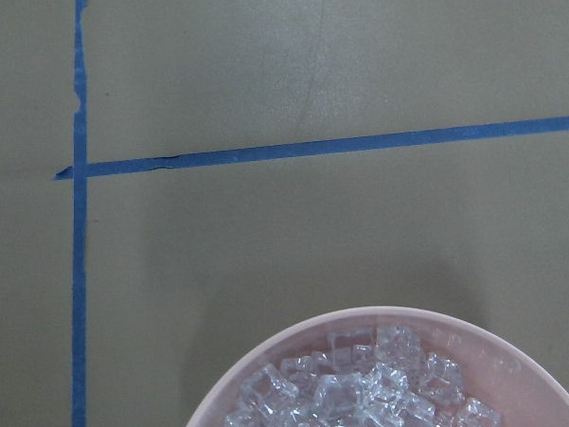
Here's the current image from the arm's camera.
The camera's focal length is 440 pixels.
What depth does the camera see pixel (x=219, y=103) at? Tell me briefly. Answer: I'd say 32.6 centimeters.
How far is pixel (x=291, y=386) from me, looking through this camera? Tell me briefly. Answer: It's about 23.7 centimeters away.
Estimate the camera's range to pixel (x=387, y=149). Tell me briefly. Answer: 31.3 centimeters, roughly.
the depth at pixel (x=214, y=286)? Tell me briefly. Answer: That's 30.3 centimeters.
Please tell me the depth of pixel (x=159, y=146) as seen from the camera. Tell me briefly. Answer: Pixel (x=159, y=146) sits about 32.3 centimeters away.
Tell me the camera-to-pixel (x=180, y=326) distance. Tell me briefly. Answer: That's 30.0 centimeters.
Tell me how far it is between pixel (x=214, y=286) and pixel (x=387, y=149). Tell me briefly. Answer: Roughly 15.6 centimeters in a straight line.
